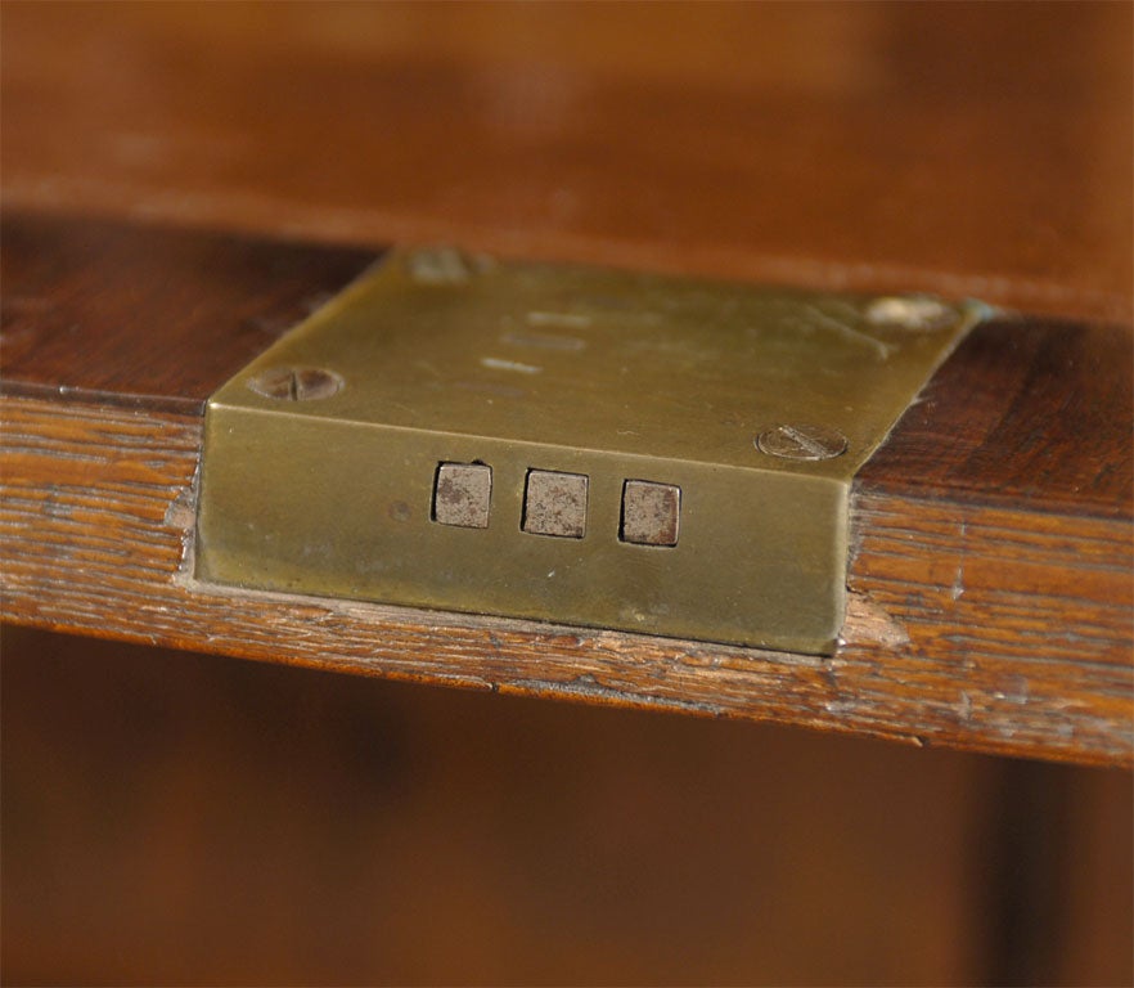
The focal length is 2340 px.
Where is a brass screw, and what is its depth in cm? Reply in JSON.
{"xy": [296, 384], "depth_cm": 20.7}
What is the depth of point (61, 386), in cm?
20.8
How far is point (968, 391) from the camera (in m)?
0.210
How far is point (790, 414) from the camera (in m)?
0.203
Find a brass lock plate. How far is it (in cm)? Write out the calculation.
Pixel: (568, 448)
Edges: (202, 467), (909, 403)
Size in pixels = sqrt((909 - 202)^2 + (467 - 403)^2) = 710 px
True size: about 6.1 cm
Distance from the camera = focal length * true size / size in pixels = 2340 * 6.1 / 710 = 20.1 cm
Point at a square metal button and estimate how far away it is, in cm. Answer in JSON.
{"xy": [556, 503], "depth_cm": 19.7}
